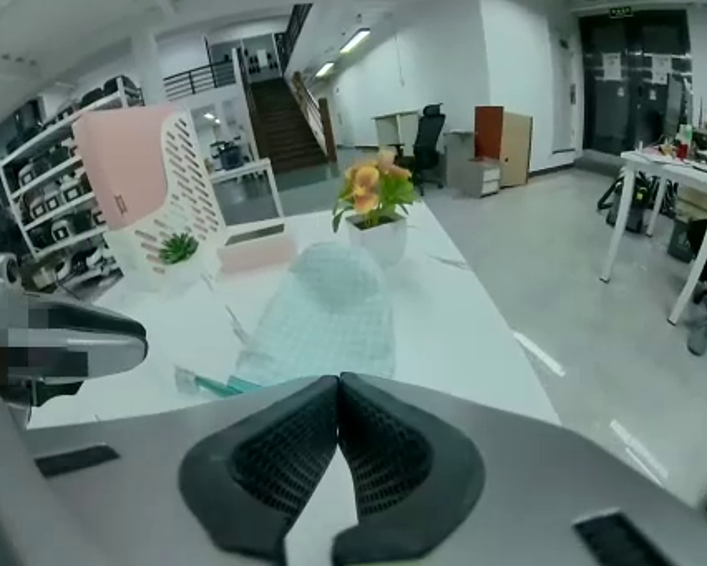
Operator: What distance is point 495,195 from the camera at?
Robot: 249.6 cm
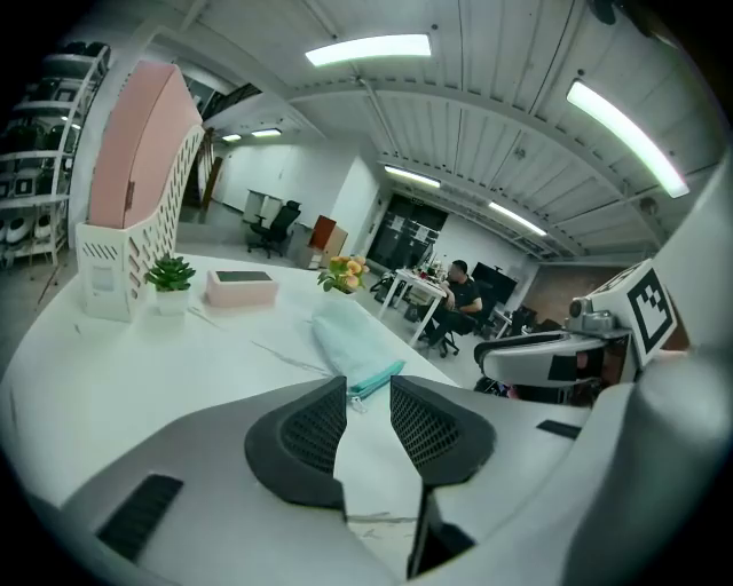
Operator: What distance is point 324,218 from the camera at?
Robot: 303.9 cm
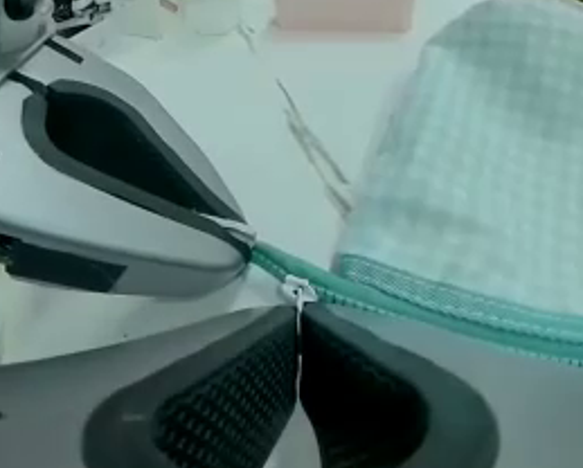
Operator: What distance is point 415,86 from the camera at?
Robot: 15.6 cm
